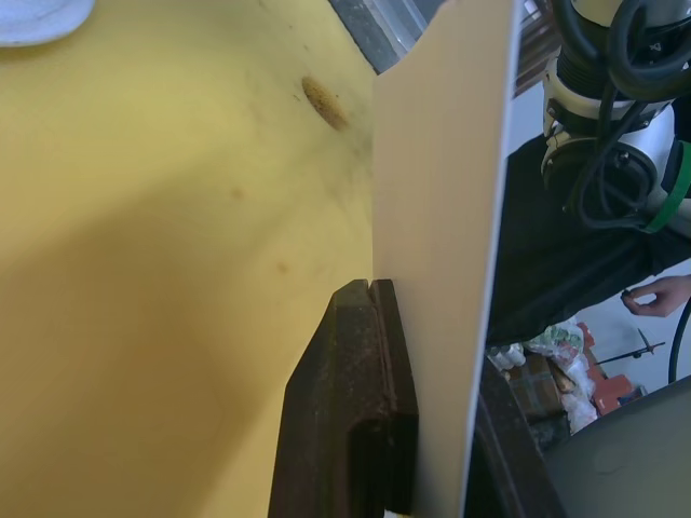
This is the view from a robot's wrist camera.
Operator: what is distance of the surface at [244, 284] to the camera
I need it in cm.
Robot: About 15.8 cm.
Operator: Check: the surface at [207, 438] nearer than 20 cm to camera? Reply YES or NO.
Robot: YES.
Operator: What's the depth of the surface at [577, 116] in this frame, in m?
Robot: Estimated at 0.229 m.
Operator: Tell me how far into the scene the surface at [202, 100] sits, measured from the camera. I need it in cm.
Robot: About 18.8 cm from the camera.
